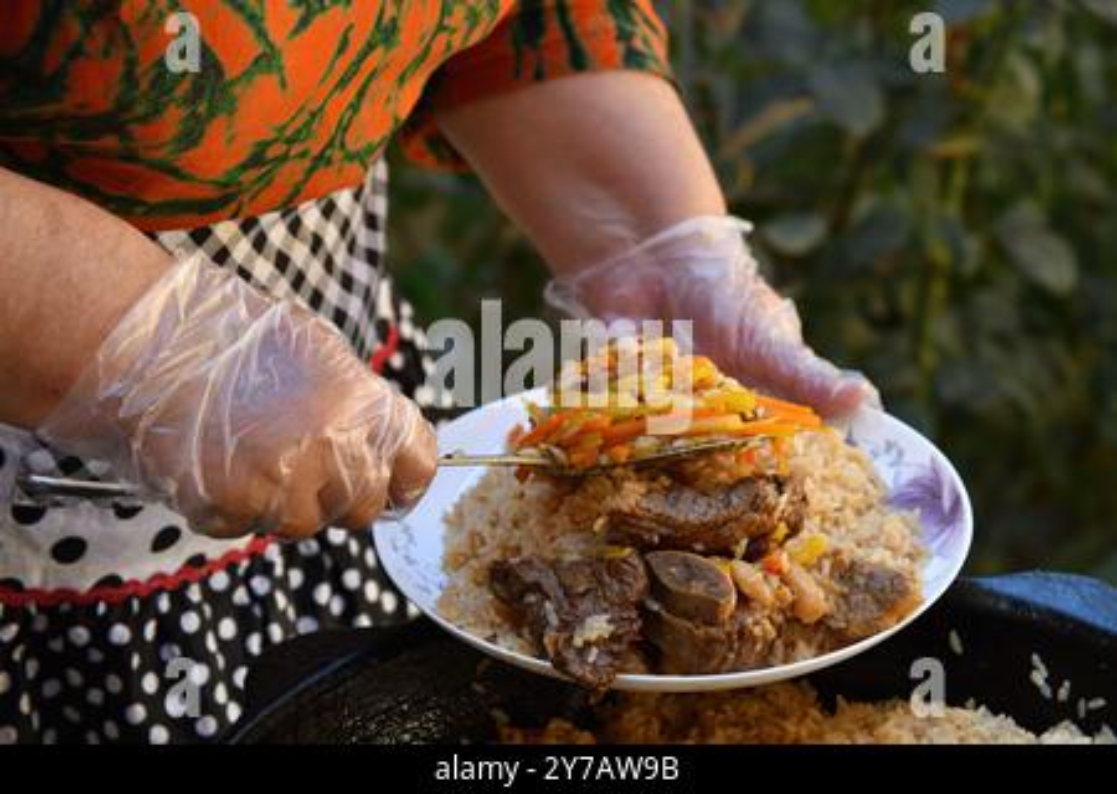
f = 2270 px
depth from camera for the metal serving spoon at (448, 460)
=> 101.7 centimeters.
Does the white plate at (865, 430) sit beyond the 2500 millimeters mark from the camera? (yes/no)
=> No.
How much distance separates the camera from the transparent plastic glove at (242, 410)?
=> 96.4 centimeters.
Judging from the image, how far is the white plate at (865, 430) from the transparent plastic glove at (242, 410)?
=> 36.1 centimeters.
